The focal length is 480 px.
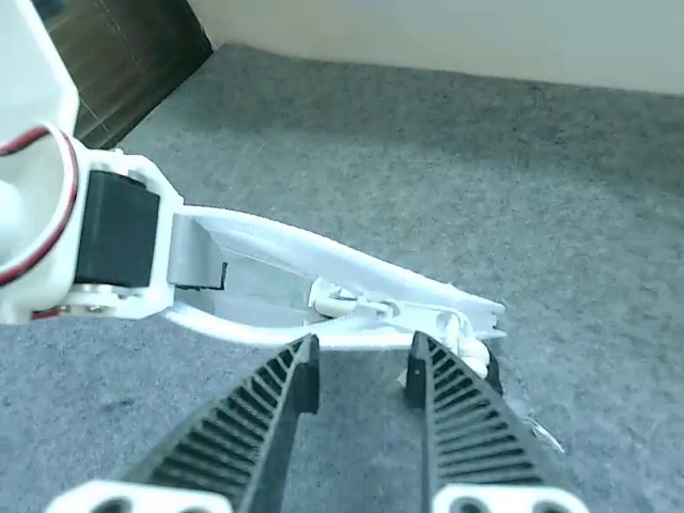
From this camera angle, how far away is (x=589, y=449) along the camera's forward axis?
0.264m

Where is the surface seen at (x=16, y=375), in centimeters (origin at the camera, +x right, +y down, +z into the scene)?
(-30.4, 10.7, 43.3)

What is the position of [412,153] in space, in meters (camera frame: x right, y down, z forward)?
(0.052, -0.095, 0.439)

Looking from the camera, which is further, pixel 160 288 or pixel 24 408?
pixel 24 408

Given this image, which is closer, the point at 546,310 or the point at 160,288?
the point at 160,288

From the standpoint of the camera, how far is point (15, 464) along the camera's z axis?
0.378 meters

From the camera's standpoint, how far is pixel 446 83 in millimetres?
480

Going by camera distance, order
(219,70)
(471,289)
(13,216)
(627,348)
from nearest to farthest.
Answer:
(13,216) → (627,348) → (471,289) → (219,70)

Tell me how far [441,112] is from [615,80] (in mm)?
145

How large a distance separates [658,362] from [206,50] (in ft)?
2.250

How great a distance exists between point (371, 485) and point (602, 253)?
0.698 ft

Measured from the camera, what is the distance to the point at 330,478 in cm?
29.8

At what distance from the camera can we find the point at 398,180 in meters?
0.425

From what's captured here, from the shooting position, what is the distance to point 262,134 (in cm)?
53.0

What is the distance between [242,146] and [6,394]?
0.321 meters

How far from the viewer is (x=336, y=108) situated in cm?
51.4

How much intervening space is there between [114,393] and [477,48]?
1.426 feet

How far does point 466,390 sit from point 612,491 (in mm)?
206

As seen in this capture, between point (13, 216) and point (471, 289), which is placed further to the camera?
point (471, 289)

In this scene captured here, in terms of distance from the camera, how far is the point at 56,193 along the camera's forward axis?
134 millimetres

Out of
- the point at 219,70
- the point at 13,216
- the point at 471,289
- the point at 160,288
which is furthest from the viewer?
the point at 219,70

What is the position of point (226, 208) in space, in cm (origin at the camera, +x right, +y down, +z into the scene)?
(-12.7, -4.8, 47.5)

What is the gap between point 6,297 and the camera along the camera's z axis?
0.431 feet
